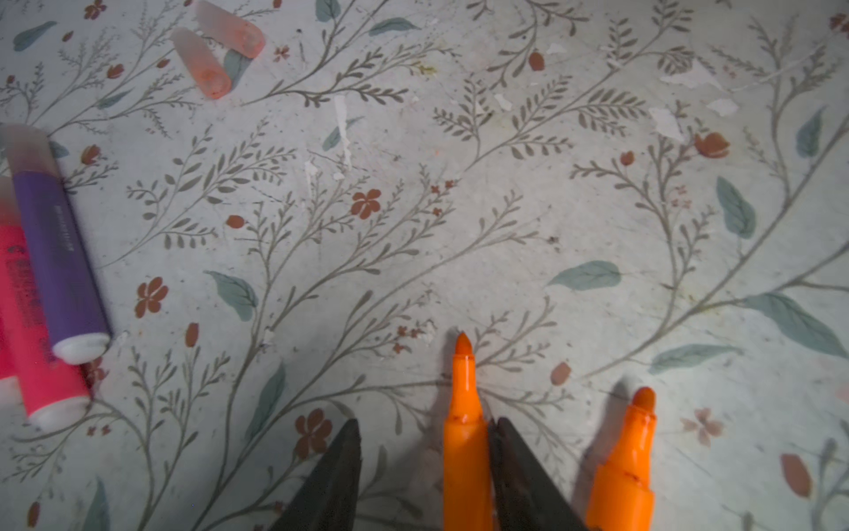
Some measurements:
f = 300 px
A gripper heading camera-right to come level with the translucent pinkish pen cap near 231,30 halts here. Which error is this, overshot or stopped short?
Overshot
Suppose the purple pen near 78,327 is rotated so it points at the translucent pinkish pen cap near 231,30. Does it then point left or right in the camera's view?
Right
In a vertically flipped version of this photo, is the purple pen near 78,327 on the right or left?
Left
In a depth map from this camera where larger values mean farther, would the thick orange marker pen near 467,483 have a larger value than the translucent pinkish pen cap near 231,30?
No
